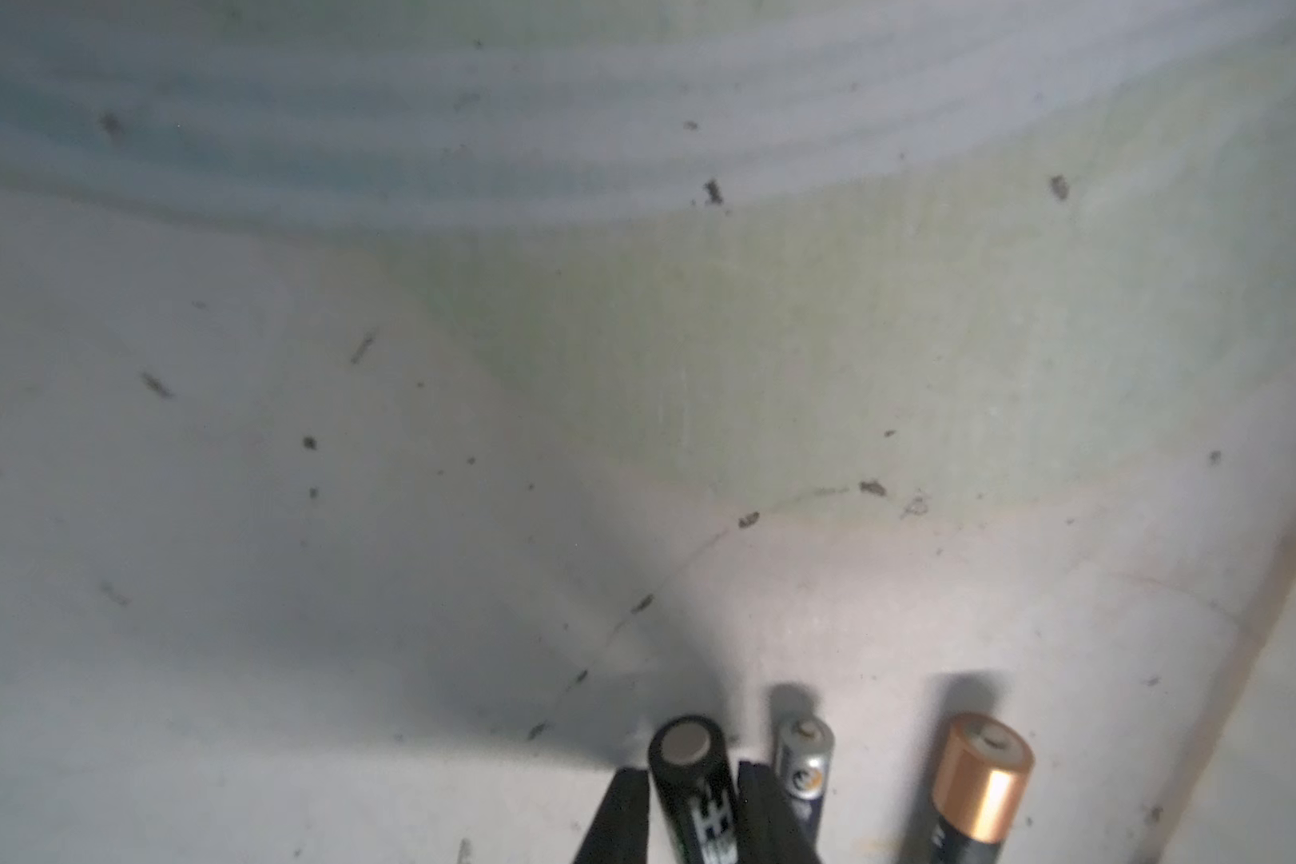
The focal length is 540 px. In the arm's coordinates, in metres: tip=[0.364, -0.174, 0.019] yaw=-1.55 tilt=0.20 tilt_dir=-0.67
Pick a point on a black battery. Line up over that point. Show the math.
Black battery: pixel (697, 818)
Where the gripper would land: (693, 771)
Gap right in the image ≈ 0.000 m
Gap up in the image ≈ -0.003 m
Image right, in the arm's axes = (cos(yaw), sin(yaw)) = (cos(-1.55), sin(-1.55)) = (0.021, -1.000)
Image up, in the arm's axes = (-sin(yaw), cos(yaw)) = (1.000, 0.021)
Move = gap right × image right + gap up × image up = 0.000 × (0.021, -1.000) + (-0.003) × (1.000, 0.021) = (-0.003, 0.000) m
Target = tip + move = (0.364, -0.174) + (-0.003, 0.000) = (0.361, -0.174) m
Distance to move = √((-0.003)² + 0.000²) = 0.003 m
Lined up already (within 0.02 m)? 0.003 < 0.02, so yes
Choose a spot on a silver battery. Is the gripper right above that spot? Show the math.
Silver battery: pixel (804, 764)
Where the gripper would land: (693, 771)
Gap right in the image ≈ 0.020 m
Gap up in the image ≈ -0.002 m
Image right, in the arm's axes = (cos(yaw), sin(yaw)) = (cos(-1.55), sin(-1.55)) = (0.021, -1.000)
Image up, in the arm's axes = (-sin(yaw), cos(yaw)) = (1.000, 0.021)
Move = gap right × image right + gap up × image up = 0.020 × (0.021, -1.000) + (-0.002) × (1.000, 0.021) = (-0.002, -0.020) m
Target = tip + move = (0.364, -0.174) + (-0.002, -0.020) = (0.362, -0.194) m
Distance to move = √((-0.002)² + (-0.020)²) = 0.02010 m
Lined up (within 0.02 m)? 0.02010 ≥ 0.02, so no
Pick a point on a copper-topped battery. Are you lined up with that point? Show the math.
Copper-topped battery: pixel (979, 785)
Where the gripper would land: (693, 771)
Gap right in the image ≈ 0.053 m
Gap up in the image ≈ -0.006 m
Image right, in the arm's axes = (cos(yaw), sin(yaw)) = (cos(-1.55), sin(-1.55)) = (0.021, -1.000)
Image up, in the arm's axes = (-sin(yaw), cos(yaw)) = (1.000, 0.021)
Move = gap right × image right + gap up × image up = 0.053 × (0.021, -1.000) + (-0.006) × (1.000, 0.021) = (-0.005, -0.053) m
Target = tip + move = (0.364, -0.174) + (-0.005, -0.053) = (0.359, -0.227) m
Distance to move = √((-0.005)² + (-0.053)²) = 0.053 m
Lined up (within 0.02 m)? 0.053 ≥ 0.02, so no
